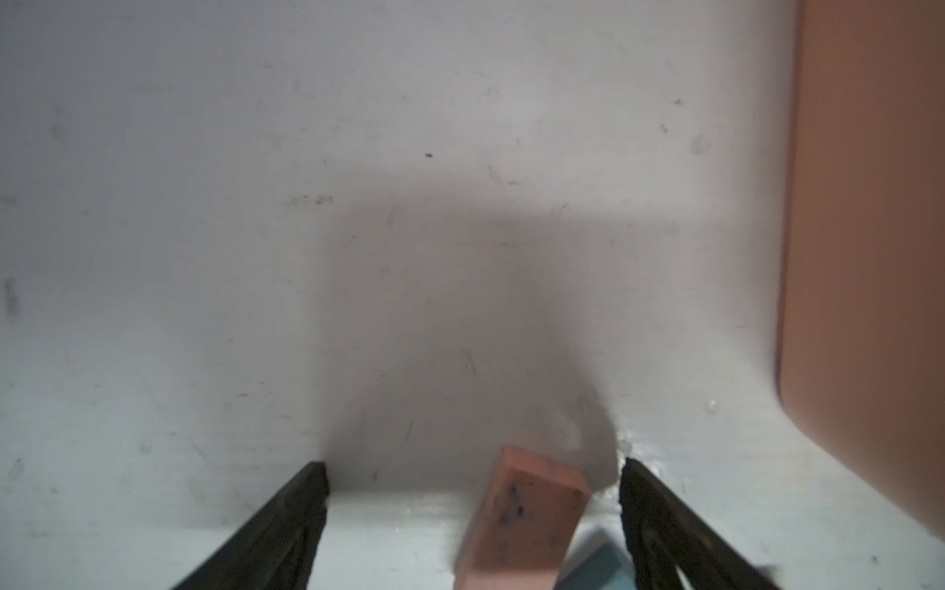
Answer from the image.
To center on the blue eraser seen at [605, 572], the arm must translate right.
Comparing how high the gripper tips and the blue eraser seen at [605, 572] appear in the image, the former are higher.
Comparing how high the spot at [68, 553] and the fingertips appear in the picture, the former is lower.
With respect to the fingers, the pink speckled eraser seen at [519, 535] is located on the right.
